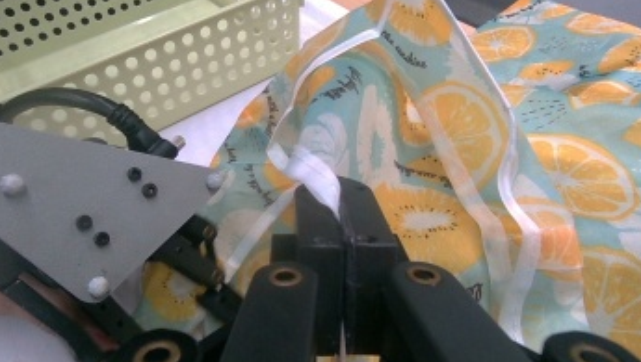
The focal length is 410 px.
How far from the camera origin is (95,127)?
11.39 inches

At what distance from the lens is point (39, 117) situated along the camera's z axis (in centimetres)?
25.8

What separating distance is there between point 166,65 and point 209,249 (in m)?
0.168

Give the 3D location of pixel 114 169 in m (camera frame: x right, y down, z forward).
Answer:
(-0.069, -0.004, 0.131)

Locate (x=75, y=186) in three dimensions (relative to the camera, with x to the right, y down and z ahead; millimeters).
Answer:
(-78, 2, 123)

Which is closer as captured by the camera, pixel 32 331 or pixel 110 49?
pixel 32 331

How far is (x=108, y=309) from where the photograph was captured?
0.517 ft

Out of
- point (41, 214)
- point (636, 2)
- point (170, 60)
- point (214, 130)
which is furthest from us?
point (636, 2)

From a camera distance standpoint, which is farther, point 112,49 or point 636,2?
point 636,2

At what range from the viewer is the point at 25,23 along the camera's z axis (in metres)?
0.385

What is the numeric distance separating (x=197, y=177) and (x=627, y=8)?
5.645ft

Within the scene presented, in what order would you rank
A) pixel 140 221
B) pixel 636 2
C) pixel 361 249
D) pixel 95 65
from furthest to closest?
1. pixel 636 2
2. pixel 95 65
3. pixel 140 221
4. pixel 361 249

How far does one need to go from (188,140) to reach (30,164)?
0.702ft

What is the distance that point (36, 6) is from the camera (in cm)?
38.4

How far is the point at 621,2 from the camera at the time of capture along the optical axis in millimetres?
1399

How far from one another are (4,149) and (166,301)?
0.112m

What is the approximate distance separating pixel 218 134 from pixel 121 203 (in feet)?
0.662

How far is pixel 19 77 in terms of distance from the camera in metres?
0.389

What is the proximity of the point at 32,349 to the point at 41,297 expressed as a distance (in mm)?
105

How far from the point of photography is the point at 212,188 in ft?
0.506

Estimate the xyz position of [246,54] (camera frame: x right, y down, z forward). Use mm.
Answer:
(-64, -108, 343)

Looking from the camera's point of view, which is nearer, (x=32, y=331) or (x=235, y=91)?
(x=32, y=331)

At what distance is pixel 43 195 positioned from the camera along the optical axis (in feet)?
0.385
